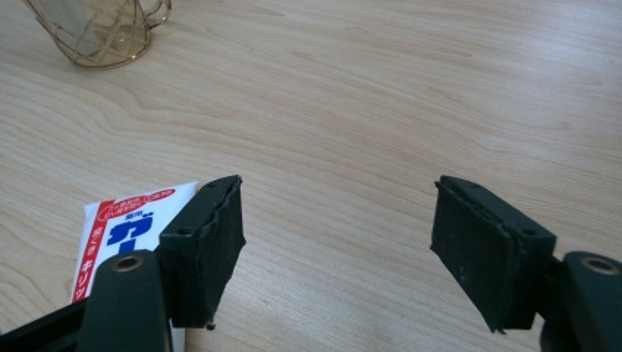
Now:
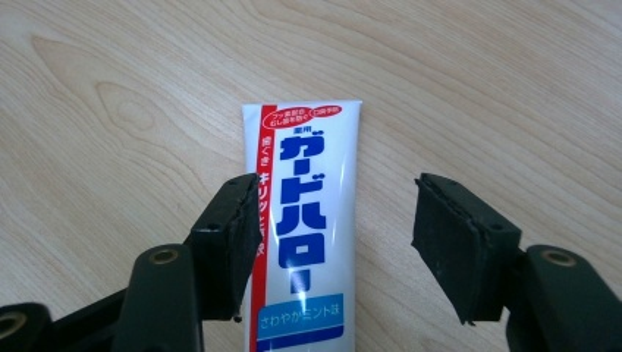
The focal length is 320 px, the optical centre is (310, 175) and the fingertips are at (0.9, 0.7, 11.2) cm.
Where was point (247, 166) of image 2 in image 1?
[77, 259]
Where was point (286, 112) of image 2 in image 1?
[122, 203]
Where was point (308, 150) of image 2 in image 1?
[136, 231]
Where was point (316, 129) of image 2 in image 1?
[146, 212]
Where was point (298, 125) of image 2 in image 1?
[131, 212]
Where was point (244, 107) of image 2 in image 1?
[86, 207]
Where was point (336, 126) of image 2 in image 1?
[166, 206]
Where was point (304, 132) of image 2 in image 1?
[135, 217]
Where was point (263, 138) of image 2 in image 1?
[95, 230]
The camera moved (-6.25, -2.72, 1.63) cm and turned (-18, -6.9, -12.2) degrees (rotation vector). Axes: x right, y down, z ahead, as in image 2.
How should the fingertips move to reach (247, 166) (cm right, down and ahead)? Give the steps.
Match in image 1: (77, 259)
Lens distortion: small
With the camera's turn undone = (77, 259) rotated by (18, 6.9, 12.2) degrees = (132, 112)
Disparity in x = 132 - 247 = -115 px
Pixels from centre = 132 - 310 = -178 px
Depth = (focal length · move right - pixels from centre · move ahead) / disparity = (320 · (-6.25) - (-178) · 1.63) / (-115) = (-2000 - (-290.14)) / (-115) = -1709.86 / (-115) = 14.9 cm
Right of the camera = (x - centre x) · depth / focal length = (247 - 310) · 14.9 / 320 = -2.9 cm
Down from the camera = (y - centre y) · depth / focal length = (166 - 175) · 14.9 / 320 = -0.4 cm
From the fingertips = (right, down, depth) - fingertips = (-2.9, -0.4, 14.9) - (0.9, 0.7, 11.2) = (-3.8, -1.1, 3.7) cm
If I closed now, would that point be between the fingertips? no
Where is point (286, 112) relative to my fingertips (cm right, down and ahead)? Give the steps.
Match in image 1: (122, 203)
Lens distortion: small
With the camera's turn undone = (122, 203) rotated by (18, 6.9, 12.2) degrees = (173, 67)
Disparity in x = 173 - 286 = -113 px
Pixels from centre = 173 - 310 = -137 px
Depth = (focal length · move right - pixels from centre · move ahead) / disparity = (320 · (-6.25) - (-137) · 1.63) / (-113) = (-2000 - (-223.31)) / (-113) = -1776.69 / (-113) = 15.7 cm
Right of the camera = (x - centre x) · depth / focal length = (286 - 310) · 15.7 / 320 = -1.2 cm
Down from the camera = (y - centre y) · depth / focal length = (112 - 175) · 15.7 / 320 = -3.1 cm
From the fingertips = (right, down, depth) - fingertips = (-1.2, -3.1, 15.7) - (0.9, 0.7, 11.2) = (-2.1, -3.8, 4.5) cm
If I closed now, would that point be between the fingertips? no
